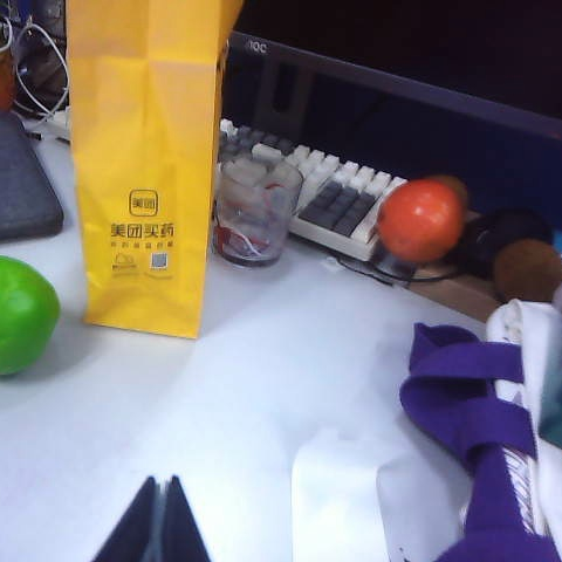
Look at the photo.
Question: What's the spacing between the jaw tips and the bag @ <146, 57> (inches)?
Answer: 10.6

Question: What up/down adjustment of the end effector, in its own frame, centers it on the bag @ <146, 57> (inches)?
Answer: 1.2 up

